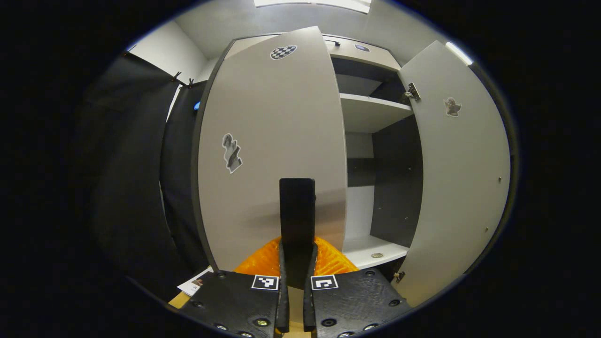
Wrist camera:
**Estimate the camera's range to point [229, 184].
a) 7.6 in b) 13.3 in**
a)

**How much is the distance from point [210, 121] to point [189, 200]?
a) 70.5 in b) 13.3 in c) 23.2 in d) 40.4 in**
c)

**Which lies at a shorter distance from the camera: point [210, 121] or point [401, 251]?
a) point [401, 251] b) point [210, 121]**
b)

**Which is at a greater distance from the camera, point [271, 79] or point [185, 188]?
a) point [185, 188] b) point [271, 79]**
a)

